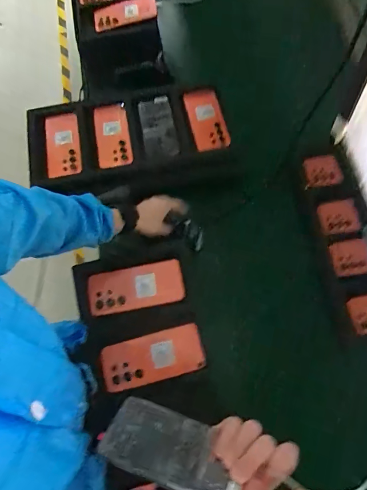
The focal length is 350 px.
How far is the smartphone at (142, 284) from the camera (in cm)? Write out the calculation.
Edges: (87, 298), (182, 278)
Physical size across the view ≈ 17.8 cm
Apparent size = sqrt((182 - 87)^2 + (298 - 278)^2) = 97 px
Depth = focal length * physical size / apparent size = 350 * 17.8 / 97 = 64.2 cm
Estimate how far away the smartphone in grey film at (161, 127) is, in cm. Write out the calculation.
Edges: (155, 97), (166, 157)
Physical size across the view ≈ 14.8 cm
Apparent size = sqrt((166 - 155)^2 + (157 - 97)^2) = 61 px
Depth = focal length * physical size / apparent size = 350 * 14.8 / 61 = 84.9 cm
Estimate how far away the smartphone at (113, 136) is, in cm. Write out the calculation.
Edges: (106, 105), (117, 167)
Physical size across the view ≈ 14.5 cm
Apparent size = sqrt((117 - 106)^2 + (167 - 105)^2) = 63 px
Depth = focal length * physical size / apparent size = 350 * 14.5 / 63 = 80.6 cm
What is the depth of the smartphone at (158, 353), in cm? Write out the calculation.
Edges: (102, 372), (202, 344)
Physical size across the view ≈ 17.7 cm
Apparent size = sqrt((202 - 102)^2 + (372 - 344)^2) = 104 px
Depth = focal length * physical size / apparent size = 350 * 17.7 / 104 = 59.6 cm
